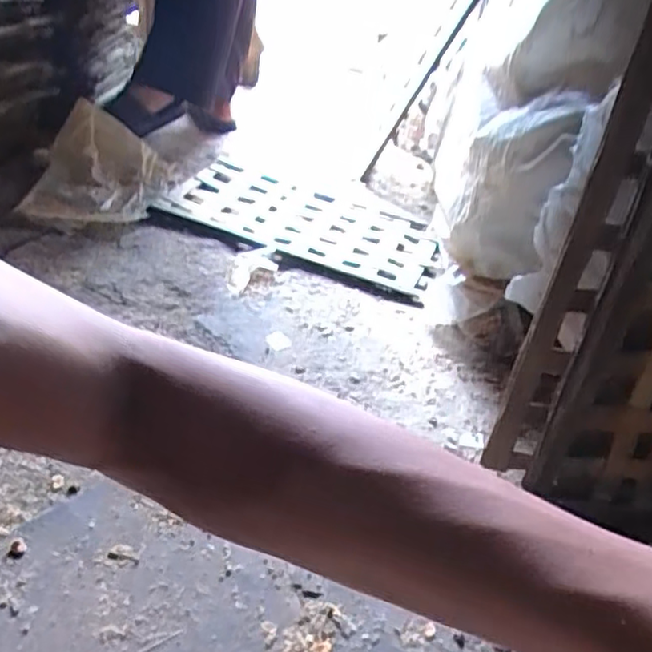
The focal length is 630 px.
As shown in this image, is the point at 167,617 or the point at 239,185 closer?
the point at 167,617

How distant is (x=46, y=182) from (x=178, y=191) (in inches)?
10.60

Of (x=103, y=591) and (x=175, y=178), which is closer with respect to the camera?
(x=103, y=591)

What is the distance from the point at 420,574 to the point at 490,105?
0.83m

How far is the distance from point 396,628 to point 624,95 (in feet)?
1.82

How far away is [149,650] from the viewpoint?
56.4 centimetres

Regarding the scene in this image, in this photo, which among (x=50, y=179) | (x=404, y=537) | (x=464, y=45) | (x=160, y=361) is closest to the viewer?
(x=404, y=537)

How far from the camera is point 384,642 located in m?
0.61

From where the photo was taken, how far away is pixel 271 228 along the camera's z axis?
1.24m

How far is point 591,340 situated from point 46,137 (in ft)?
4.11

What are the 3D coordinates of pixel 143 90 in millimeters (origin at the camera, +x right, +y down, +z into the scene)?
(-456, -590, 1548)

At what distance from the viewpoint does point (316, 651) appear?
60.1cm

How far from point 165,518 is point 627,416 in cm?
49.4

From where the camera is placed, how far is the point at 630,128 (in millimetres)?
588

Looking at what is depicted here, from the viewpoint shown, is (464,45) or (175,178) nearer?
(175,178)

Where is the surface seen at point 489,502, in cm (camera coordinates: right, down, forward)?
(5.5, 5.9, 21.6)

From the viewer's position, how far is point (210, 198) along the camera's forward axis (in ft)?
4.25

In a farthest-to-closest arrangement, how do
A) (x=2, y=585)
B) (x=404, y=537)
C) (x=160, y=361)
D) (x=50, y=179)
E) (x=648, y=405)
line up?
(x=50, y=179) > (x=648, y=405) > (x=2, y=585) > (x=160, y=361) > (x=404, y=537)

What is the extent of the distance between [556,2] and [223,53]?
149.3 cm

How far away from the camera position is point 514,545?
20.4 cm

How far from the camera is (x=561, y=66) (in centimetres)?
74.0

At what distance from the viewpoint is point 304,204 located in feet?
4.45

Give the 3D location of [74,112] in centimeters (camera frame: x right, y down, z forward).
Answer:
(-51.5, -43.7, 126.4)
